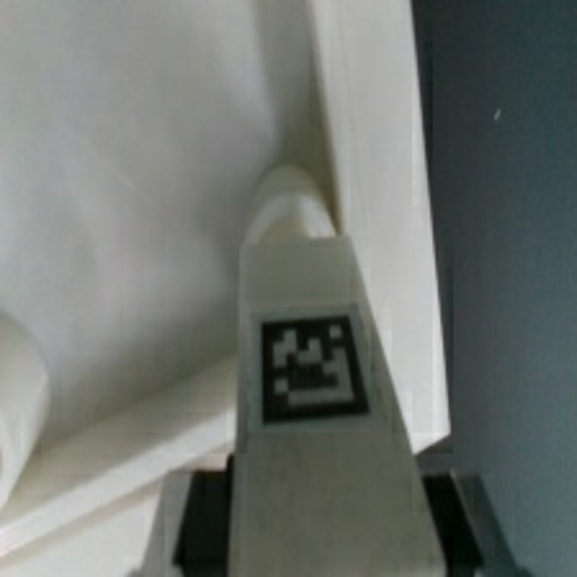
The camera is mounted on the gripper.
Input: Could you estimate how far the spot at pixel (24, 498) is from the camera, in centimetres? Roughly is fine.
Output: 15 cm
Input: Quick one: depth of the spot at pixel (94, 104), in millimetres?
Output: 141 mm
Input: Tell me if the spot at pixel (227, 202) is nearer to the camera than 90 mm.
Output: no
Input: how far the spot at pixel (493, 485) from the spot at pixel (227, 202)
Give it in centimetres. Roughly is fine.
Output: 14 cm
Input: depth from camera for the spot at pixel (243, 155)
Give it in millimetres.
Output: 147 mm
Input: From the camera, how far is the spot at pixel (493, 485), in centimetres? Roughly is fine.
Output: 18 cm
